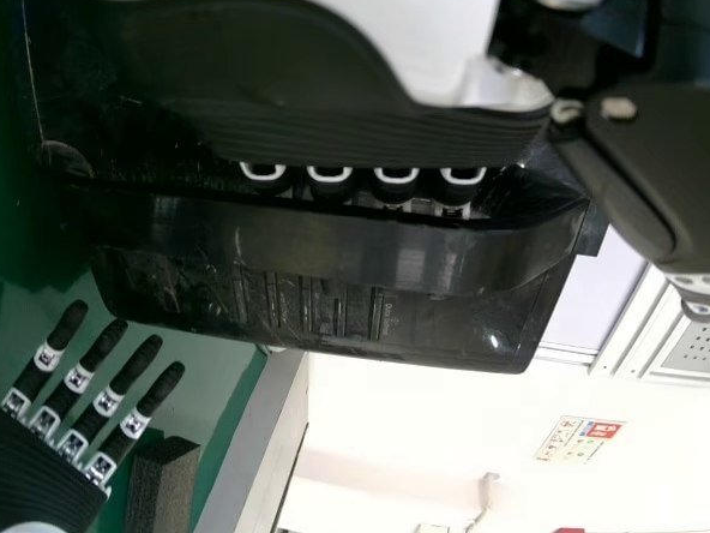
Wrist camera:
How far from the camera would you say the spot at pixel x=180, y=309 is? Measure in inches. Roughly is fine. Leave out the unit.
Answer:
10
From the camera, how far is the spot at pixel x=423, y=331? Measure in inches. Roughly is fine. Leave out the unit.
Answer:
9
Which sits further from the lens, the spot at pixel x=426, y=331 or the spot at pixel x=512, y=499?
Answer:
spot at pixel x=512, y=499
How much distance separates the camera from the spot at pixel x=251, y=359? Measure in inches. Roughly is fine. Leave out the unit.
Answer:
27
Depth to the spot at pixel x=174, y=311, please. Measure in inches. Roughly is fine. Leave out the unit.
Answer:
10
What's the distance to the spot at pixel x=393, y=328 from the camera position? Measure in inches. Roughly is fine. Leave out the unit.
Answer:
9
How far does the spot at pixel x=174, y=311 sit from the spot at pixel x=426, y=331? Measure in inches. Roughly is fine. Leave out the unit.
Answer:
6
